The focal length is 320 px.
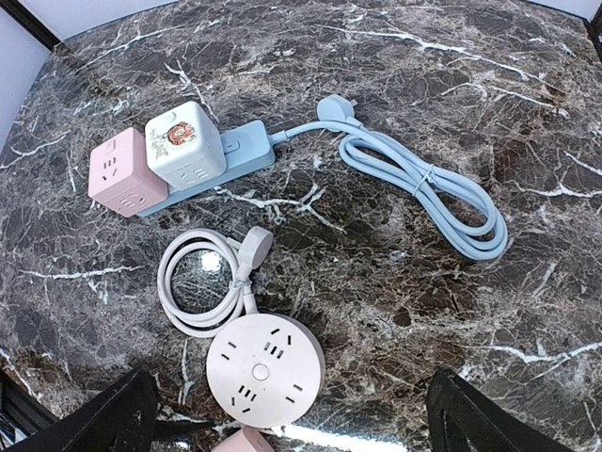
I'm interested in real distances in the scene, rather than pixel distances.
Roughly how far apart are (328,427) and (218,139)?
0.927 feet

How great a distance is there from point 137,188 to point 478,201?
0.301m

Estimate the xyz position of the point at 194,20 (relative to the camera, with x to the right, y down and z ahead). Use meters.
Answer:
(-0.159, -0.336, 0.435)

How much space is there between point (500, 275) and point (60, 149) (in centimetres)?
62.7

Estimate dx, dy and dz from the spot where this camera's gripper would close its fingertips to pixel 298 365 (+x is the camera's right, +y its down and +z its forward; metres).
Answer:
(0.005, 0.059, 0.148)

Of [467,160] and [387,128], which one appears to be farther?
[387,128]

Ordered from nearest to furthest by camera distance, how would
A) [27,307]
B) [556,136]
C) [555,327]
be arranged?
1. [555,327]
2. [556,136]
3. [27,307]

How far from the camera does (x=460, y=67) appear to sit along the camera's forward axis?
0.311 m

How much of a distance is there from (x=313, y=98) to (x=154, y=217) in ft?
0.732

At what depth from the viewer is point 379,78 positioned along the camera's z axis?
0.328m

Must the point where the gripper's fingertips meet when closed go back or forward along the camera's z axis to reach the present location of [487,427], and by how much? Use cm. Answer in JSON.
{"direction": "back", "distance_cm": 3.6}

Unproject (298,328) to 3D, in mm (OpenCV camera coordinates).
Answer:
(5, 81, 250)

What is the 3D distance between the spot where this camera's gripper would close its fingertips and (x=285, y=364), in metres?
0.162

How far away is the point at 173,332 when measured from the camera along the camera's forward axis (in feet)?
0.995

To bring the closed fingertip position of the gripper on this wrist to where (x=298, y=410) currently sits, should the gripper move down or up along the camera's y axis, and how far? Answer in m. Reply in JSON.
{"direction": "down", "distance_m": 0.095}

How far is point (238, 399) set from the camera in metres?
0.244

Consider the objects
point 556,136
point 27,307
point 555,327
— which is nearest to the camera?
point 555,327

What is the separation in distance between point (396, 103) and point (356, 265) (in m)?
0.178

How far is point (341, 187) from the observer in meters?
0.304

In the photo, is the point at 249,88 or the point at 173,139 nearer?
the point at 173,139

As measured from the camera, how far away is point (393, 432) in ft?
0.768

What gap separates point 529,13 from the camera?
31.1cm

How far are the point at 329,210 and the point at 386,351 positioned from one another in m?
0.139

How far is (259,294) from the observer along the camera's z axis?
29.5cm

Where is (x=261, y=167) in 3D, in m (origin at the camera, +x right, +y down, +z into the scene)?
(-0.031, -0.060, 0.321)

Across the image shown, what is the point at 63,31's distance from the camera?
1.871 ft

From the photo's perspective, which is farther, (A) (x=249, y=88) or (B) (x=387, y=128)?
(A) (x=249, y=88)
